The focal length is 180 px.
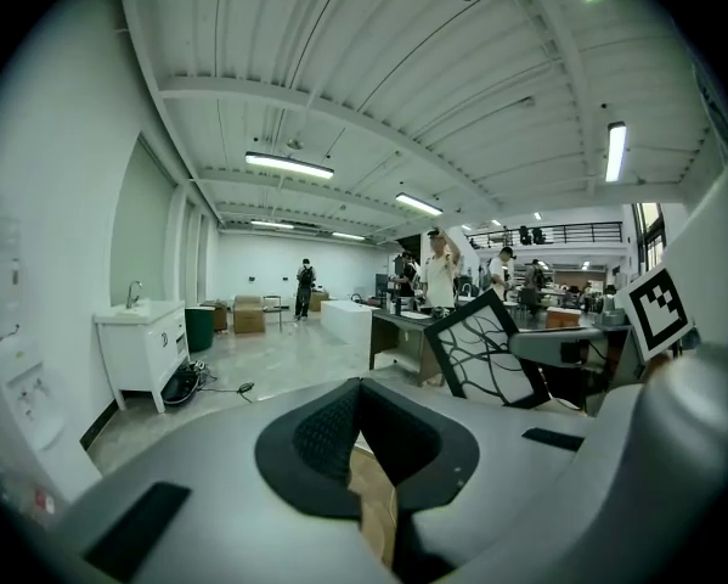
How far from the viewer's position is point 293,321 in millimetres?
4529

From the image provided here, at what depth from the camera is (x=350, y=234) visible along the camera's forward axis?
5203mm

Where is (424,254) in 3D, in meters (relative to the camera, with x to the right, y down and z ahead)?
(1.793, -1.093, 5.249)

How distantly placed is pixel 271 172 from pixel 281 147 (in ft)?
2.518

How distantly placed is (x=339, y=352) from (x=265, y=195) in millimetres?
3749

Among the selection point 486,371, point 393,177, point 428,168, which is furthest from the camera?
point 393,177

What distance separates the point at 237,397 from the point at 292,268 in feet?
13.560

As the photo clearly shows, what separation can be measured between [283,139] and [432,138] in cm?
193.1

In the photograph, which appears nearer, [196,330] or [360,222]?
[196,330]

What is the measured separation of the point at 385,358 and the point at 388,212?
10.905 ft

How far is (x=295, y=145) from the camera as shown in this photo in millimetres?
1618

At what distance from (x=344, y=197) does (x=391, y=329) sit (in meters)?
2.870

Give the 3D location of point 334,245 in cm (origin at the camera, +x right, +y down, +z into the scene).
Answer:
(-86.9, -140.8, 537.1)

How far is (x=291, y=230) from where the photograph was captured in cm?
488.8

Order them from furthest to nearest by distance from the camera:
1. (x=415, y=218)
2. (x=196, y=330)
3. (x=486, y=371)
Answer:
(x=415, y=218), (x=196, y=330), (x=486, y=371)

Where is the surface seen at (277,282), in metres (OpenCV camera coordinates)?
(-2.453, -0.261, 4.927)

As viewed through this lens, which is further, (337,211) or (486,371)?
(337,211)

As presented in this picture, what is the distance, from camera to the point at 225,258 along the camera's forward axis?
172.22 inches

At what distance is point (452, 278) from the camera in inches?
77.55

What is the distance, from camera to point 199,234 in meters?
3.507

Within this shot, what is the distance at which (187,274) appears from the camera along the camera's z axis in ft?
9.463

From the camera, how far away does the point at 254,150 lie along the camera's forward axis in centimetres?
202.7
